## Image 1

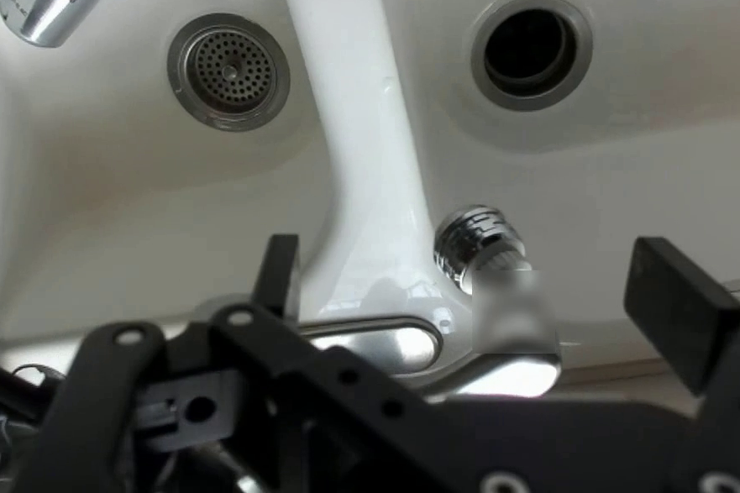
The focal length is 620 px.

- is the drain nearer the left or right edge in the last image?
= left
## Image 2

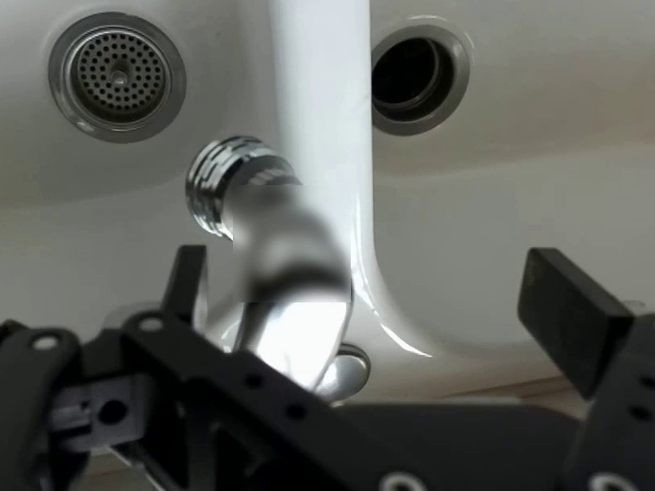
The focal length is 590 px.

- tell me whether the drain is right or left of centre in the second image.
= left
